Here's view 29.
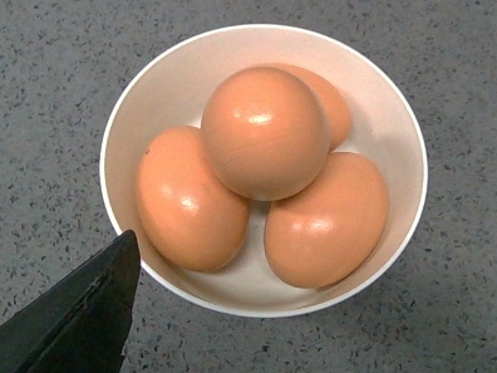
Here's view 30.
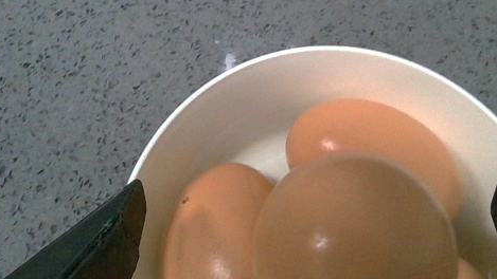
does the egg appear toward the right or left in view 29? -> right
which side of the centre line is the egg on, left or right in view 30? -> right
